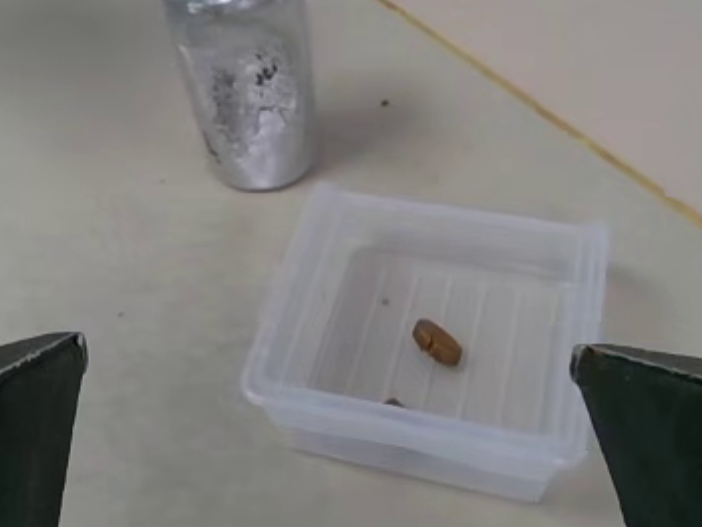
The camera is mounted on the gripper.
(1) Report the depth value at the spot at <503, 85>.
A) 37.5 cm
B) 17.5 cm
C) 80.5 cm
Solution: A
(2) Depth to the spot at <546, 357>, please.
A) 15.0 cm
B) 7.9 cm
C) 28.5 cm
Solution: C
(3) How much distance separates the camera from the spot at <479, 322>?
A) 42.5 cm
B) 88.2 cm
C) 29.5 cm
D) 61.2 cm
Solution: C
